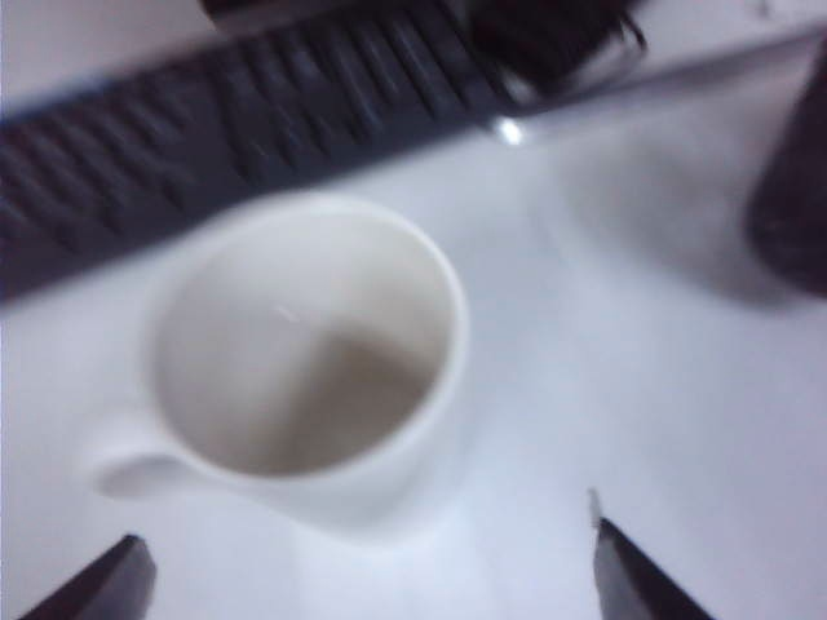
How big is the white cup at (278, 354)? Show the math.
Actual size: about 8.2 cm
Edges: (148, 332), (457, 384)
Size in pixels = sqrt((457 - 148)^2 + (384 - 332)^2) = 313 px
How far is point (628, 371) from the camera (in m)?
0.265
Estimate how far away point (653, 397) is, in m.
0.258
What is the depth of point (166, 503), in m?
0.255
